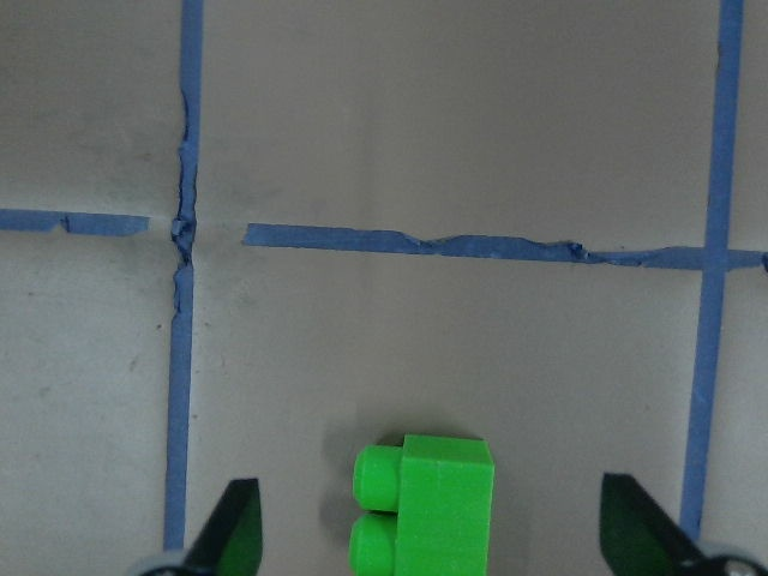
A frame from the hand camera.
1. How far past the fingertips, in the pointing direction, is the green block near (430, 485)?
Approximately 6.4 cm.
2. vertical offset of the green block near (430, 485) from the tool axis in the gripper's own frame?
3.0 cm down.
